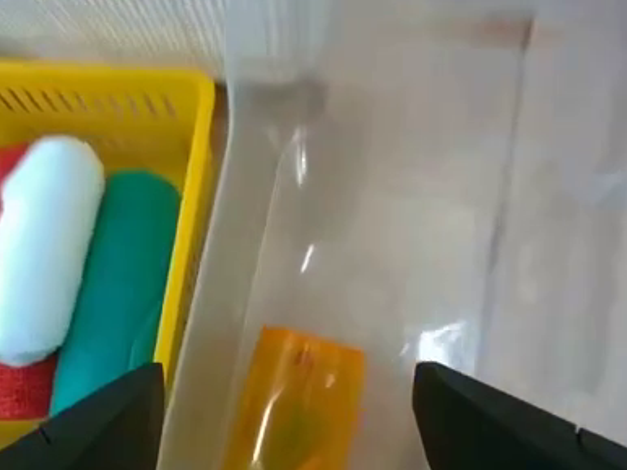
<question>Tell me the along-axis distance from the gripper's tips to the orange bottle. Round it.</question>
<answer>The axial distance from the jaws to the orange bottle is 5 cm.</answer>
<question>I'm the arm. In my wrist camera, how far is the orange bottle above or below where I'm pointing? Round it.</question>
<answer>In the eye-in-hand camera, the up/down gap between the gripper's aim and the orange bottle is 5 cm down.</answer>
